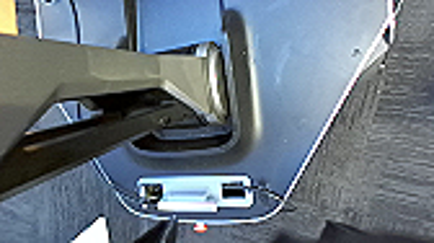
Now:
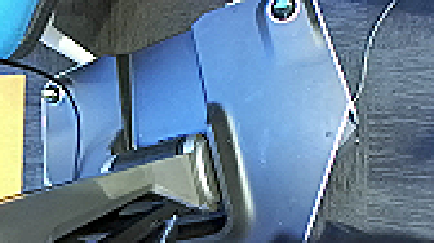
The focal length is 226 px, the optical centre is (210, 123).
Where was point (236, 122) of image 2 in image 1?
[254, 34]
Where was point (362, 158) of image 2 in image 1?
[374, 94]
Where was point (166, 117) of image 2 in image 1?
[175, 25]
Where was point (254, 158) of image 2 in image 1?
[269, 75]
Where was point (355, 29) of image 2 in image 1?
out of view
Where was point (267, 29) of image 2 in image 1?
out of view
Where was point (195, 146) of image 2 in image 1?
[208, 53]
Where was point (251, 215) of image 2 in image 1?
[258, 133]
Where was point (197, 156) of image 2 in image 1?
[210, 66]
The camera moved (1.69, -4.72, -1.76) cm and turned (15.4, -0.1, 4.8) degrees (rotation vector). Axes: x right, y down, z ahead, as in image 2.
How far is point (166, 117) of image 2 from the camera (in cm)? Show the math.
Match in image 1: (175, 25)
Lens distortion: small
Without the rotation = (175, 25) rotated by (-15.4, 0.1, -4.8) degrees = (173, 94)
Parallax in y = 94 − 117 = -23 px
Pixels from centre = 94 − 123 = -29 px
Depth = (focal length × move down − pixels from centre × move ahead) ÷ parallax = (226 × (-4.72) − (-29) × (-1.76)) ÷ (-23) = (-1066.72 − 51.04) ÷ (-23) = -1117.76 ÷ (-23) = 48.6 cm
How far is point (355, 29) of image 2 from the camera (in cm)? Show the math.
Match in image 1: out of view, so can't triangulate
Estimated depth ≈ 57.1 cm
